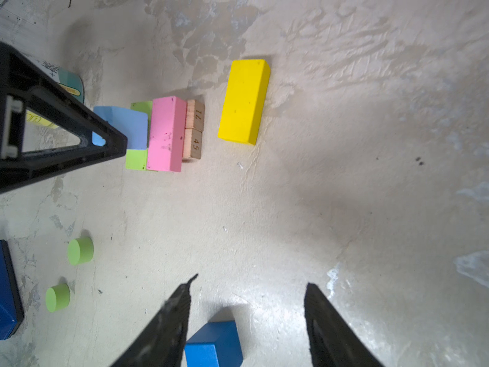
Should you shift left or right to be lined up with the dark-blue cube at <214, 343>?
Left.
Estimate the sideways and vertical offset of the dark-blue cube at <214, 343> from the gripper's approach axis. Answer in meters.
Left by 0.02 meters and down by 0.07 meters.
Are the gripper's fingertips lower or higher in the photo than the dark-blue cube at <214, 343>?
Higher.
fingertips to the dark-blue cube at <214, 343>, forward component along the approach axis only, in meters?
Around 0.02 meters.
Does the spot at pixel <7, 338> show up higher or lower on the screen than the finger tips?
Lower.
